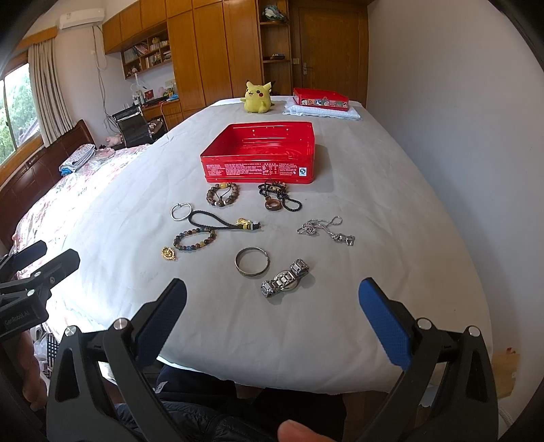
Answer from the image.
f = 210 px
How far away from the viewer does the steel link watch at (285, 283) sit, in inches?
10.3 inches
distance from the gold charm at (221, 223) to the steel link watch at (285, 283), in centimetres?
16.3 centimetres
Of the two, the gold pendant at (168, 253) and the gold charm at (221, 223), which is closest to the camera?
The gold pendant
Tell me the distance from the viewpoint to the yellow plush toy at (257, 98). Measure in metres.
0.816 metres
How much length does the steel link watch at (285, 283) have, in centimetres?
6.8 centimetres
